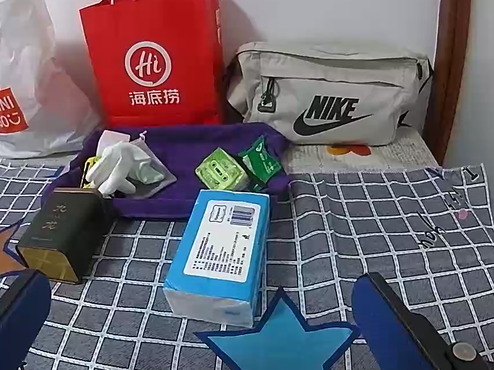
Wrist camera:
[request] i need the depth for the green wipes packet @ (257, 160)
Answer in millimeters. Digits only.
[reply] 558
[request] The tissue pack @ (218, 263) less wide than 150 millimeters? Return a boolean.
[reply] True
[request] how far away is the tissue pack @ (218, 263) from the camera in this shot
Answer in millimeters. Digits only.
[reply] 353
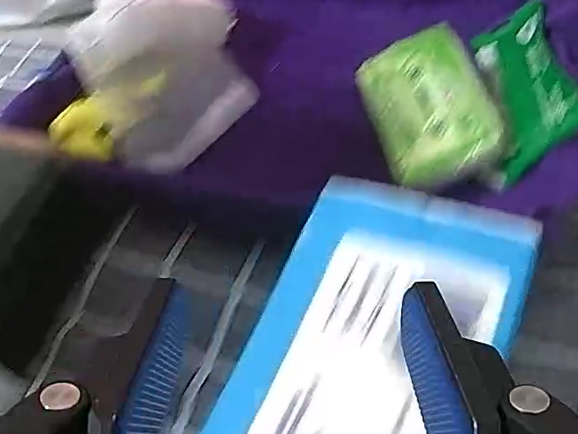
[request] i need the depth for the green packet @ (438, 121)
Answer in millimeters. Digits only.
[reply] 259
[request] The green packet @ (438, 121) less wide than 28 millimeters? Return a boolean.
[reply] False
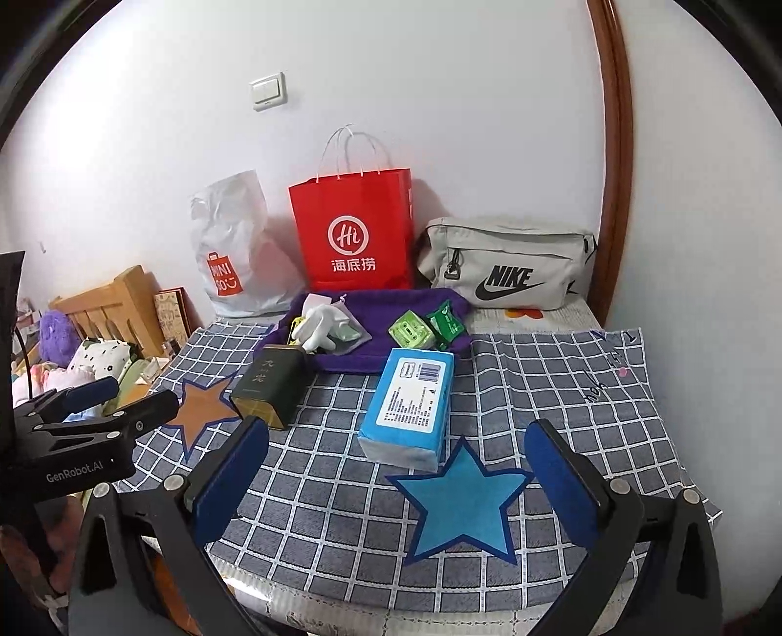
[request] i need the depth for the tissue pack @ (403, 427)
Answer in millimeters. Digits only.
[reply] 321
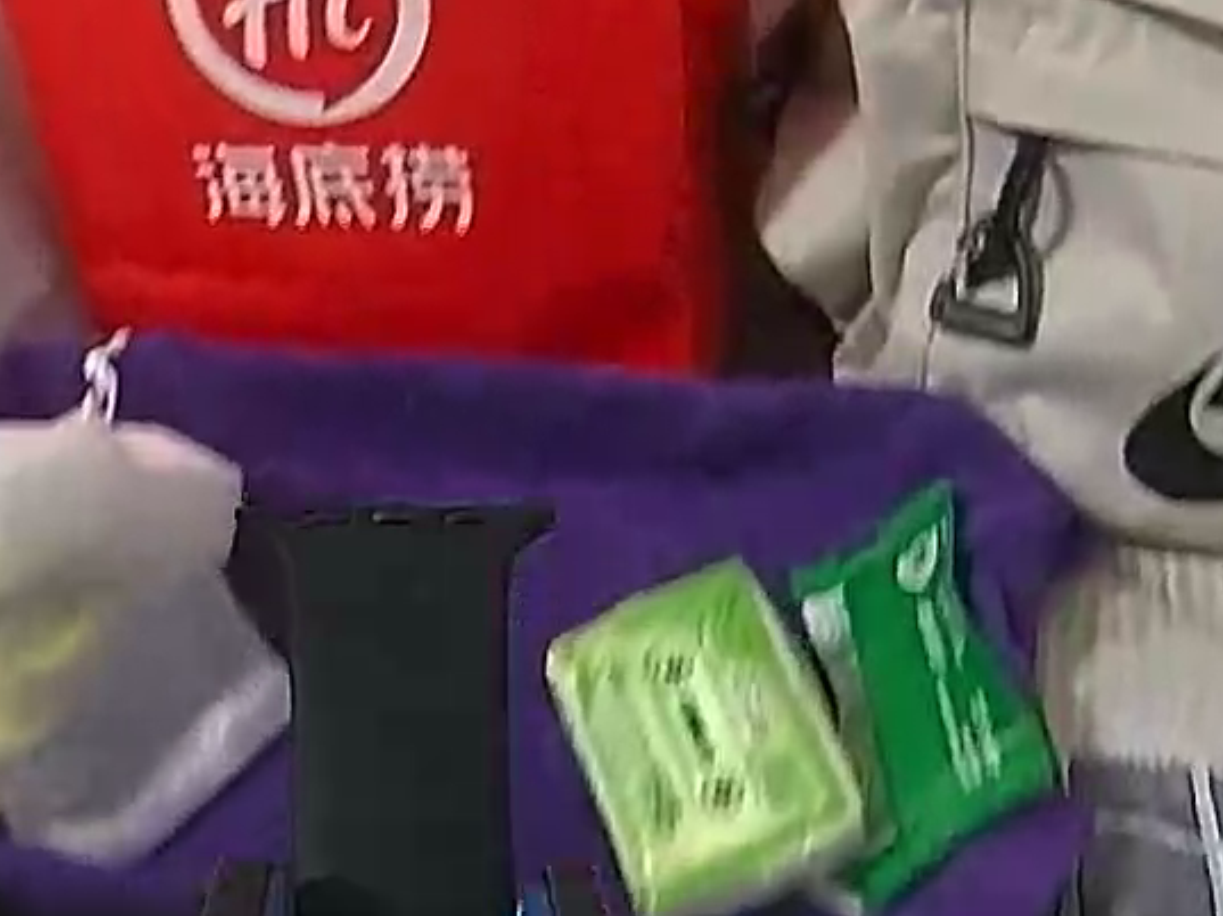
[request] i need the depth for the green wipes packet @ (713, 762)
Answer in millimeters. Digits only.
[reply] 310
